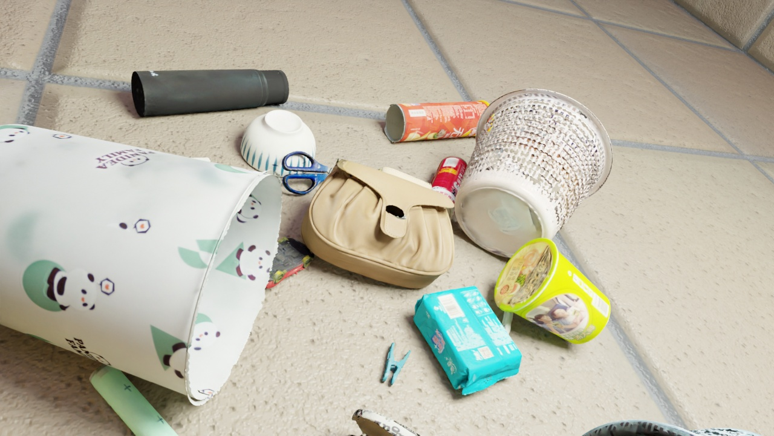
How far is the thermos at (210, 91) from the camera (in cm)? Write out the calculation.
Edges: (131, 93), (288, 90)
Physical span across the view ~ 26.0 cm
Apparent span = sqrt((288 - 131)**2 + (93 - 90)**2) = 157 px
Focal length ~ 550 px
Distance = focal length * physical span / apparent span = 550 * 26.0 / 157 = 91.1 cm
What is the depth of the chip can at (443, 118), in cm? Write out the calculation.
Edges: (385, 116), (483, 112)
Physical span across the view ~ 18.5 cm
Apparent span = sqrt((483 - 385)**2 + (116 - 112)**2) = 98 px
Distance = focal length * physical span / apparent span = 550 * 18.5 / 98 = 103.8 cm
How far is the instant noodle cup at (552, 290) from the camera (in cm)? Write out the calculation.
Edges: (511, 256), (592, 339)
Physical span across the view ~ 15.5 cm
Apparent span = sqrt((592 - 511)**2 + (339 - 256)**2) = 116 px
Distance = focal length * physical span / apparent span = 550 * 15.5 / 116 = 73.5 cm
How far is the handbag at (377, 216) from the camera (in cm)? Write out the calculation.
Edges: (309, 203), (454, 251)
Physical span across the view ~ 20.3 cm
Apparent span = sqrt((454 - 309)**2 + (251 - 203)**2) = 153 px
Distance = focal length * physical span / apparent span = 550 * 20.3 / 153 = 73.0 cm
